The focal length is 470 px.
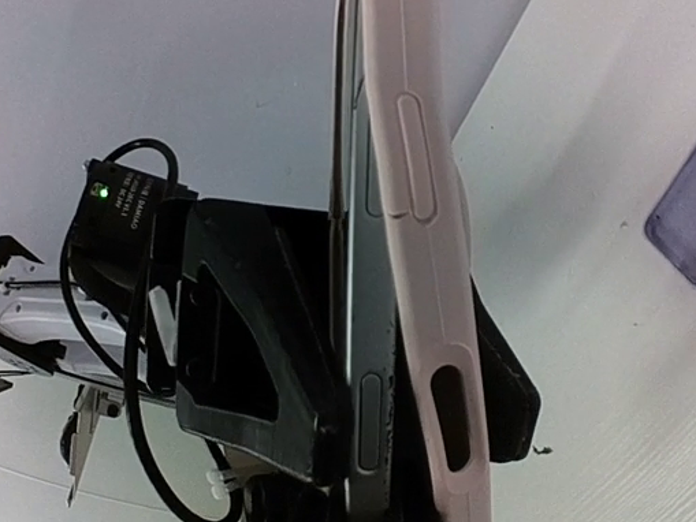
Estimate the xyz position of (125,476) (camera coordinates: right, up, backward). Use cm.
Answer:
(-78.9, -76.0, -141.9)

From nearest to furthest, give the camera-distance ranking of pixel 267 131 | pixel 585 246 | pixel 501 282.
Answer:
pixel 585 246, pixel 501 282, pixel 267 131

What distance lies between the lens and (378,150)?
6.8 cm

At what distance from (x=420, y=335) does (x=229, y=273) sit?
0.151 ft

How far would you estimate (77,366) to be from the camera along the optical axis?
400mm

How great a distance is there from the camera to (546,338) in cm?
33.4

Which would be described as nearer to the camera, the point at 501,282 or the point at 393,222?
the point at 393,222

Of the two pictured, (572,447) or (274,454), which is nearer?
(274,454)

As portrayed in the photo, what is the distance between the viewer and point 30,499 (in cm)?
143.3

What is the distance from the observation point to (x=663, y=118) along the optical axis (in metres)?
0.272

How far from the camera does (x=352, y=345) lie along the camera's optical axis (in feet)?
0.242

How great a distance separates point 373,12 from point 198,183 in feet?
1.709

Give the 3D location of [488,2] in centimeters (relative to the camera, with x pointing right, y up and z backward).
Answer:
(16.2, 30.1, -47.3)

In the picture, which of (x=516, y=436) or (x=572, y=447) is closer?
(x=516, y=436)

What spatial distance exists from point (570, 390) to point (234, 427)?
10.91 inches

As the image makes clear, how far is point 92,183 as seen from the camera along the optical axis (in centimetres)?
18.9

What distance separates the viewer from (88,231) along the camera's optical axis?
0.184 m

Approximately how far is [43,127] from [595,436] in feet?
2.084

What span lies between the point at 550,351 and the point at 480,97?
323mm

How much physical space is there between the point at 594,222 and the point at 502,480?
21.2 centimetres

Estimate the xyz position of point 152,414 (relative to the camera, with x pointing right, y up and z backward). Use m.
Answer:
(-0.594, -0.467, -1.296)

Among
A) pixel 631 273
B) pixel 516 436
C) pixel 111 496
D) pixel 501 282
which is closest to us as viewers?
pixel 516 436

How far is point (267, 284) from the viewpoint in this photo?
0.295ft
